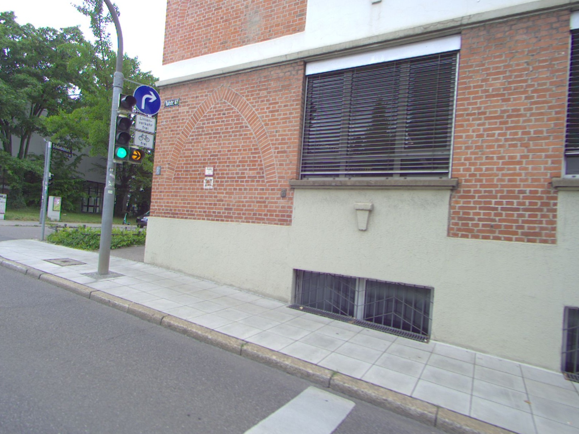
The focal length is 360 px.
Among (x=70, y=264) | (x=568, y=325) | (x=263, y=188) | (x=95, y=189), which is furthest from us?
(x=95, y=189)

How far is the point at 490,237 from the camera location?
5098mm

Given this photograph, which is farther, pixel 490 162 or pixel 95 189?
pixel 95 189

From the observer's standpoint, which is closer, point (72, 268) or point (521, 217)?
point (521, 217)

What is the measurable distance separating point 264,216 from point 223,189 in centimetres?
118

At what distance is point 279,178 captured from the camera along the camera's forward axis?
681cm

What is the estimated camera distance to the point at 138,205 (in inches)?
1698

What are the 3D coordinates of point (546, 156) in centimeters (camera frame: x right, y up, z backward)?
(337, 76, -487)

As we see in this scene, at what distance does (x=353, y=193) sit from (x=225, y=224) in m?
2.75

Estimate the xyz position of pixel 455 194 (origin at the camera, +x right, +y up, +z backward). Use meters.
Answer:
(2.42, 0.32, -5.36)

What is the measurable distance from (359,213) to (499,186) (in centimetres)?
198

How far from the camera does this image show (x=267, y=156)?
6.96 metres

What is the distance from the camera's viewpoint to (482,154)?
5.24 meters

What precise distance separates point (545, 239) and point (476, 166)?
4.14 ft

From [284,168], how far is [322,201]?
1.01 meters

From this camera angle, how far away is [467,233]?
17.2ft

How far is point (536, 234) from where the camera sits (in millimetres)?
4860

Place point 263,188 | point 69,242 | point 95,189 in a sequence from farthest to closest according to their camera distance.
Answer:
point 95,189, point 69,242, point 263,188

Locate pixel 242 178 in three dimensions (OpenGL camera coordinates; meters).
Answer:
(-0.96, 0.74, -7.22)

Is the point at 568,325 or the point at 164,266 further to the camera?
the point at 164,266

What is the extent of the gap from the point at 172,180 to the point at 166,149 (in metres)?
0.73

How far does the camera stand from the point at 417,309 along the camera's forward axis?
222 inches

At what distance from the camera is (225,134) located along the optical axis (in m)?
7.49
